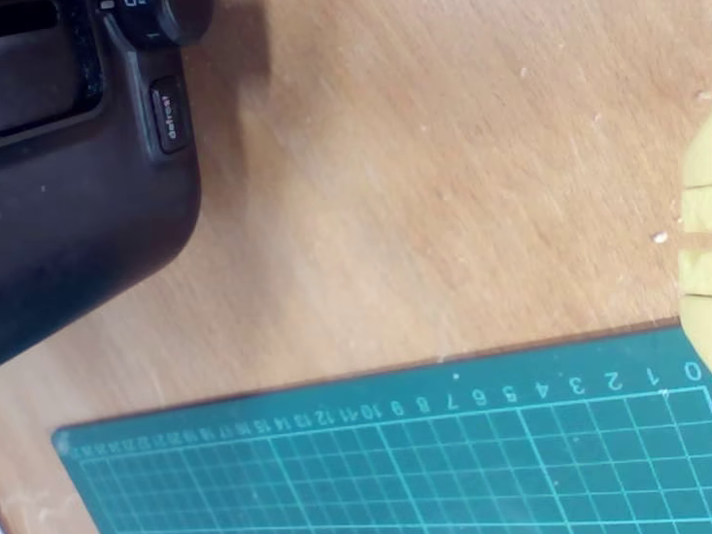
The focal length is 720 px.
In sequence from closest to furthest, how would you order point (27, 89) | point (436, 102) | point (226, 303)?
1. point (27, 89)
2. point (436, 102)
3. point (226, 303)

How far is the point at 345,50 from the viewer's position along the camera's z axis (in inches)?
11.95

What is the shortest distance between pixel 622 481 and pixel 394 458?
0.348ft

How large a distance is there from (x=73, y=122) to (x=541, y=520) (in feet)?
0.884

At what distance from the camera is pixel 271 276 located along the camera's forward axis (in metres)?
0.368

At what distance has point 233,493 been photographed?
44.2 cm

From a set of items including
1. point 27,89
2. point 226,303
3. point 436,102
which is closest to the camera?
point 27,89

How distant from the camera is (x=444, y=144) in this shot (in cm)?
30.0

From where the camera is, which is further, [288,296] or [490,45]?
[288,296]

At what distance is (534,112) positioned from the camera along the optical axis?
0.281 metres

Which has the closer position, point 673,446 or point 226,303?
point 673,446

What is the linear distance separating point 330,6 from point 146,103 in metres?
0.087

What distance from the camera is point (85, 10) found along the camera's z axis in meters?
0.245

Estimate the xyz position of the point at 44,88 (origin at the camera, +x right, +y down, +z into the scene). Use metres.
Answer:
(-0.105, -0.060, 0.236)

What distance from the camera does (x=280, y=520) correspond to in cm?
43.3

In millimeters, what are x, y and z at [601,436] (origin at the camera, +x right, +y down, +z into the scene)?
(102, 71, 318)

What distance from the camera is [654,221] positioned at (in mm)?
279

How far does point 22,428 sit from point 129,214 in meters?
0.330

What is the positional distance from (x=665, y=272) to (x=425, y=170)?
0.098m

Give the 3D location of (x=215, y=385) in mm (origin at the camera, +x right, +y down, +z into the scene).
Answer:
(-82, 70, 418)

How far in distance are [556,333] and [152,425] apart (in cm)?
26.6

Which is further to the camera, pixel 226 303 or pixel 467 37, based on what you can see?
pixel 226 303

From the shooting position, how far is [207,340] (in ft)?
1.334
